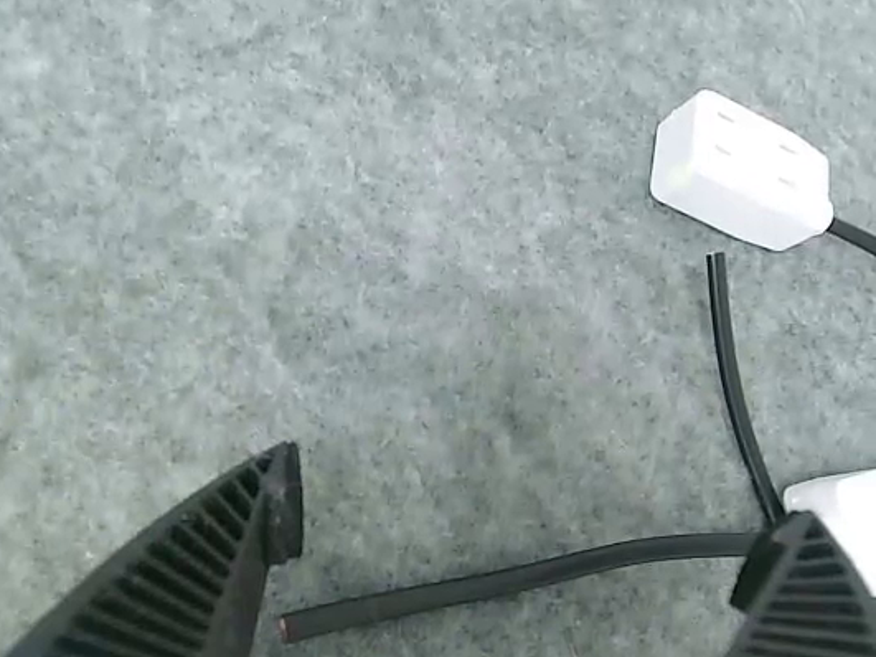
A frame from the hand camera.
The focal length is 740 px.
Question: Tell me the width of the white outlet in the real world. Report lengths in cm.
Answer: 3.4 cm.

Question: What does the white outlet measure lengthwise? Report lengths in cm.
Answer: 5.5 cm.

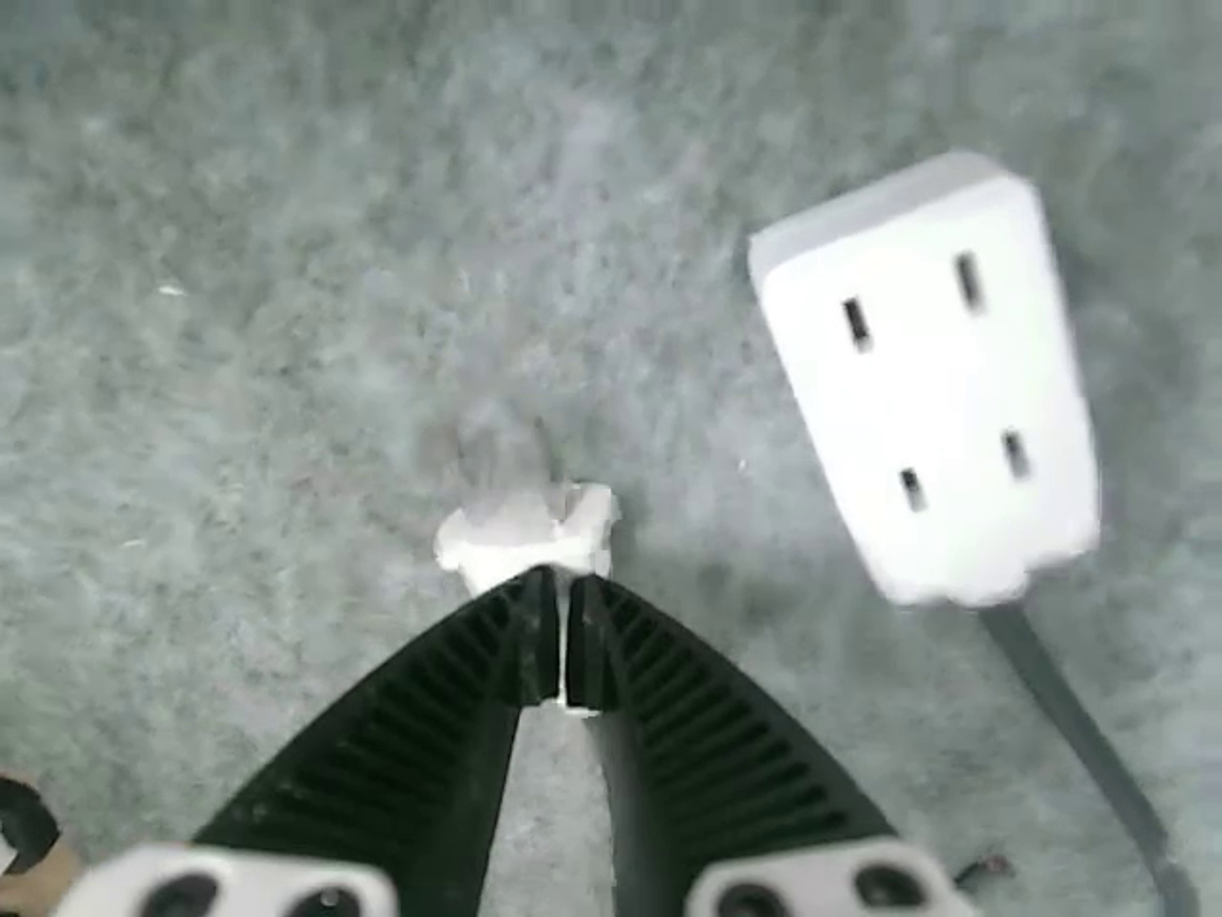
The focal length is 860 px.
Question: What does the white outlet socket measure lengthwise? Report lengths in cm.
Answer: 5.3 cm.

